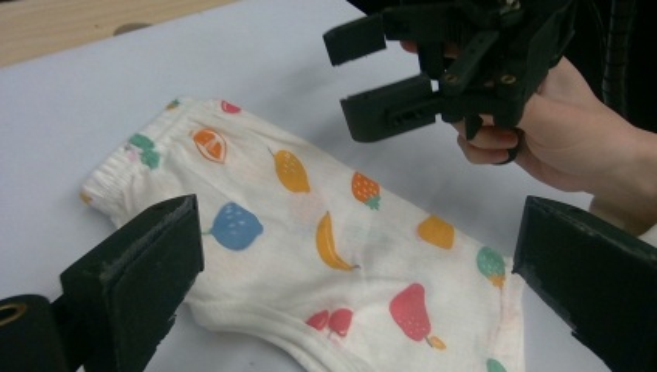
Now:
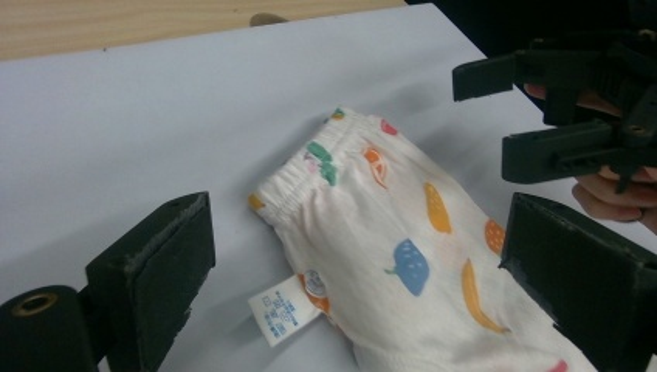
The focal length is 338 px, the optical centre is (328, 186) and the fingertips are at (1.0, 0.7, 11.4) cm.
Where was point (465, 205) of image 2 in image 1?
[328, 164]
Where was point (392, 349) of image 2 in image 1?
[206, 298]
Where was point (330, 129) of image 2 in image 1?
[160, 119]
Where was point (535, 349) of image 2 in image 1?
[379, 278]
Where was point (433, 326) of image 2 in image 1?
[264, 274]
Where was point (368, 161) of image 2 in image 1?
[195, 141]
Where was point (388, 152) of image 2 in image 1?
[226, 130]
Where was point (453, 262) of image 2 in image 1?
[310, 217]
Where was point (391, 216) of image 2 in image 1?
[218, 185]
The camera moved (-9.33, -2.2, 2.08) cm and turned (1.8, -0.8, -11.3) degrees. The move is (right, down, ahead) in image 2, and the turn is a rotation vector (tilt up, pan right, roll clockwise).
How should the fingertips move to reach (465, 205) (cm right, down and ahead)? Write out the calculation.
Match in image 1: (328, 164)
Lens distortion: small
With the camera's turn undone = (328, 164) rotated by (-1.8, 0.8, 11.3) degrees = (336, 175)
Disparity in x = 336 - 465 = -129 px
Pixels from centre = 336 - 328 = 8 px
Depth = (focal length * move right - pixels from centre * move ahead) / disparity = (338 * (-9.33) - 8 * 2.08) / (-129) = (-3153.54 - 16.64) / (-129) = -3170.18 / (-129) = 24.6 cm
Right of the camera = (x - centre x) * depth / focal length = (465 - 328) * 24.6 / 338 = 10.0 cm
Down from the camera = (y - centre y) * depth / focal length = (205 - 186) * 24.6 / 338 = 1.4 cm
From the fingertips = (right, down, depth) - fingertips = (10.0, 1.4, 24.6) - (1.0, 0.7, 11.4) = (9.0, 0.7, 13.2) cm
Would closing now pinch that exact spot? no
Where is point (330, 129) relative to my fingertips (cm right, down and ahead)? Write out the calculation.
Match in image 1: (160, 119)
Lens distortion: small
With the camera's turn undone = (160, 119) rotated by (-1.8, 0.8, 11.3) degrees = (182, 100)
Disparity in x = 182 - 330 = -148 px
Pixels from centre = 182 - 328 = -146 px
Depth = (focal length * move right - pixels from centre * move ahead) / disparity = (338 * (-9.33) - (-146) * 2.08) / (-148) = (-3153.54 - (-303.68)) / (-148) = -2849.86 / (-148) = 19.3 cm
Right of the camera = (x - centre x) * depth / focal length = (330 - 328) * 19.3 / 338 = 0.1 cm
Down from the camera = (y - centre y) * depth / focal length = (129 - 186) * 19.3 / 338 = -3.3 cm
From the fingertips = (right, down, depth) - fingertips = (0.1, -3.3, 19.3) - (1.0, 0.7, 11.4) = (-0.9, -4.0, 7.9) cm
Would closing now pinch that exact spot? no
